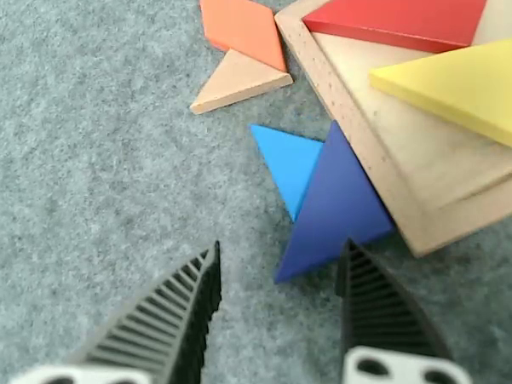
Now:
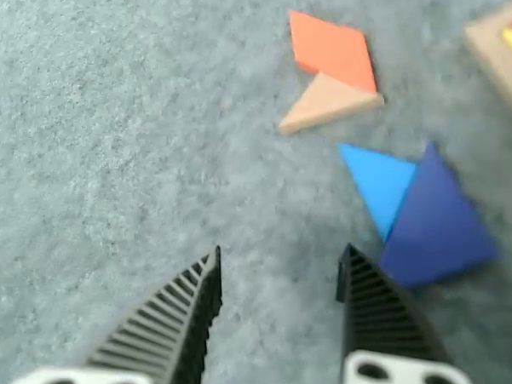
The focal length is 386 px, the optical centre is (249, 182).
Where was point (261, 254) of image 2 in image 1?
[178, 242]
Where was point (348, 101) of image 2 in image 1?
[258, 80]
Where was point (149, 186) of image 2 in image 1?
[57, 175]
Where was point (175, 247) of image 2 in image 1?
[87, 239]
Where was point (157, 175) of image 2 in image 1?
[66, 163]
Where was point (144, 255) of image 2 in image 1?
[55, 249]
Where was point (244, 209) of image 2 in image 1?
[158, 195]
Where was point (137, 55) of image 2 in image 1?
[38, 31]
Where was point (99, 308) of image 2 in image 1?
[9, 308]
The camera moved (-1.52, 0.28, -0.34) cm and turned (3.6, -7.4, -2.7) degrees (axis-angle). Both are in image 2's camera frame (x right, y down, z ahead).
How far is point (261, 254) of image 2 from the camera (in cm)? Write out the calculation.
Match in image 1: (178, 242)
Lens distortion: small
Corrected for the turn = (178, 242) rotated by (-3.6, 7.4, 2.7) degrees = (225, 264)
Parallax in x = 225 − 261 = -36 px
Pixels from centre = 225 − 249 = -24 px
Depth = (focal length × move right − pixels from centre × move ahead) / parallax = (386 × (-1.52) − (-24) × (-0.34)) / (-36) = (-586.72 − 8.16) / (-36) = -594.88 / (-36) = 16.5 cm
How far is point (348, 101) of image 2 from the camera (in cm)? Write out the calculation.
Match in image 1: (258, 80)
Lens distortion: small
Corrected for the turn = (258, 80) rotated by (-3.6, 7.4, 2.7) degrees = (312, 106)
Parallax in x = 312 − 348 = -36 px
Pixels from centre = 312 − 249 = 63 px
Depth = (focal length × move right − pixels from centre × move ahead) / parallax = (386 × (-1.52) − 63 × (-0.34)) / (-36) = (-586.72 − (-21.42)) / (-36) = -565.3 / (-36) = 15.7 cm
